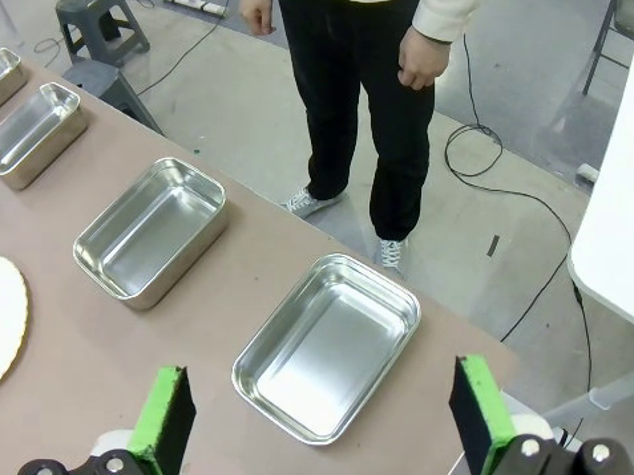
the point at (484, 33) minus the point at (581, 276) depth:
163 cm
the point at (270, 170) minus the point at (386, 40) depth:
96 cm
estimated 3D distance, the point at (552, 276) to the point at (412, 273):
50 cm
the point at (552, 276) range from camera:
151 cm
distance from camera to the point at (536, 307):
145 cm
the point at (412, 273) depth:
154 cm
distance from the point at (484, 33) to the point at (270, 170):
133 cm
